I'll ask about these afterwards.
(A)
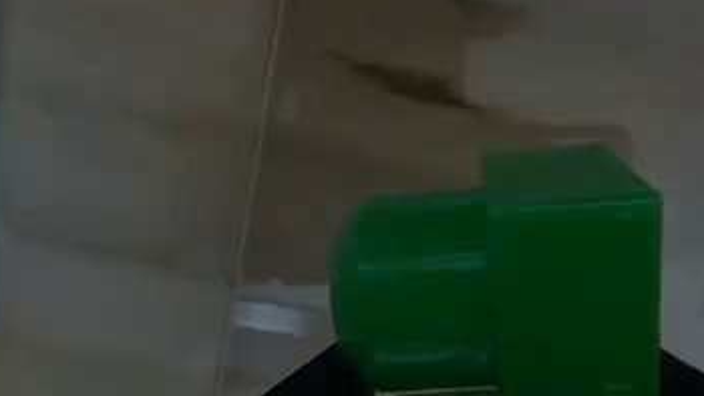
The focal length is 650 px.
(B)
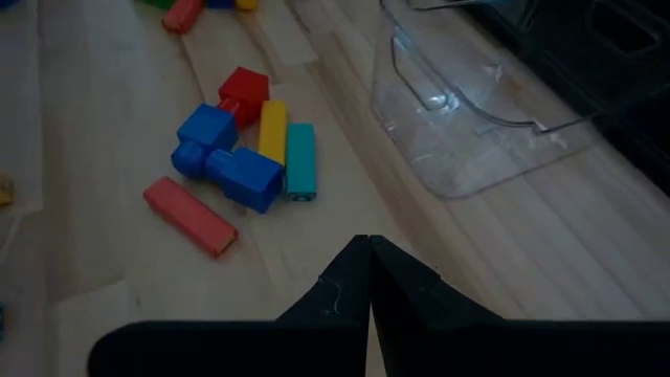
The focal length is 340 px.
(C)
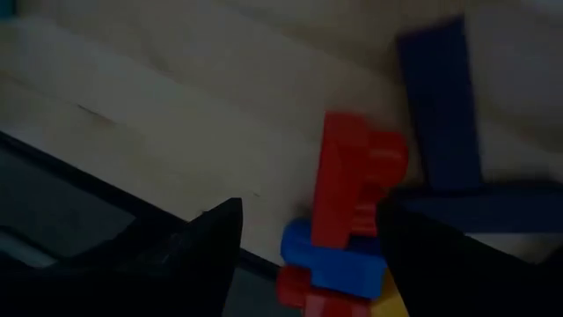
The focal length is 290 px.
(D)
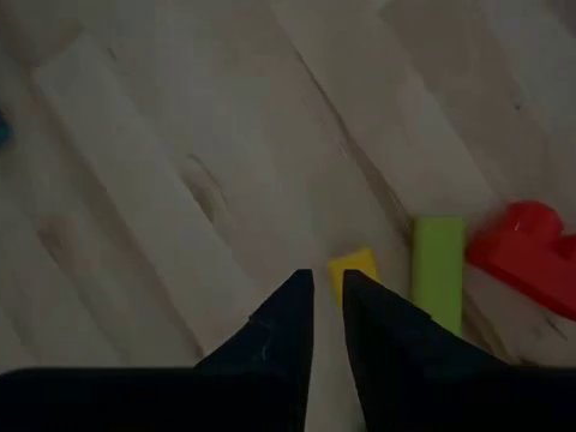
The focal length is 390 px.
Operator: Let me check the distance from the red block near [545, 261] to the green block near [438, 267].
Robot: Between the red block near [545, 261] and the green block near [438, 267], the distance is 0.047 meters.
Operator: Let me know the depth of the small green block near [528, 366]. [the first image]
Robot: The z-distance from the camera to the small green block near [528, 366] is 0.075 meters.
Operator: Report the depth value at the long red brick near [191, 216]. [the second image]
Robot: Looking through the camera, the long red brick near [191, 216] is about 0.249 meters away.
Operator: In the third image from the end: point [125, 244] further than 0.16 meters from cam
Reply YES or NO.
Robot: YES
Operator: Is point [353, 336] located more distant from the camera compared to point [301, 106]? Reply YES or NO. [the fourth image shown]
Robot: NO
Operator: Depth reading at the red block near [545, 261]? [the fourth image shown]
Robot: The depth at the red block near [545, 261] is 0.176 meters.
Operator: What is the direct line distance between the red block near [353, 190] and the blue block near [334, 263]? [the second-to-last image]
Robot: The actual distance between the red block near [353, 190] and the blue block near [334, 263] is close to 0.051 meters.
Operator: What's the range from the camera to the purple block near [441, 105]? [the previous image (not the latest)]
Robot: The range from the camera to the purple block near [441, 105] is 0.122 meters.
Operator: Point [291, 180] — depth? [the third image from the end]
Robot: The depth of point [291, 180] is 0.277 meters.
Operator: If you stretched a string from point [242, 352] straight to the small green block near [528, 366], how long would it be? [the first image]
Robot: A straight line from point [242, 352] to the small green block near [528, 366] would be 0.087 meters long.
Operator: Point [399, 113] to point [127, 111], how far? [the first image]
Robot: The direct distance between point [399, 113] and point [127, 111] works out to 0.054 meters.
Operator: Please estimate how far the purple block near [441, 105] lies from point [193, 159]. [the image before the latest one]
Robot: Straight-line distance, the purple block near [441, 105] to point [193, 159]: 0.143 meters.
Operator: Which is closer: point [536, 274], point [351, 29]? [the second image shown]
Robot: Between point [536, 274] and point [351, 29], the one closer to the camera is point [536, 274].
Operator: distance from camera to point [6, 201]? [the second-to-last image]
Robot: In camera coordinates, point [6, 201] has a depth of 0.258 meters.
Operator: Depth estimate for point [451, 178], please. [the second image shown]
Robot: Point [451, 178] is at a depth of 0.316 meters.
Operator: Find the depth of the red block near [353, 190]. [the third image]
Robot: The range from the camera to the red block near [353, 190] is 0.130 meters.
